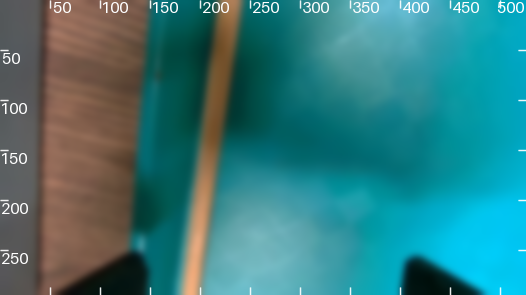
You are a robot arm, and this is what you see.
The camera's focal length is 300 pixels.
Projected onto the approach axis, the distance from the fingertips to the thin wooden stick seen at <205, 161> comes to 3 centimeters.
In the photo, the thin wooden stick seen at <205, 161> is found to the left of the gripper.
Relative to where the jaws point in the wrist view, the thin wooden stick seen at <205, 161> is 2 centimeters up.
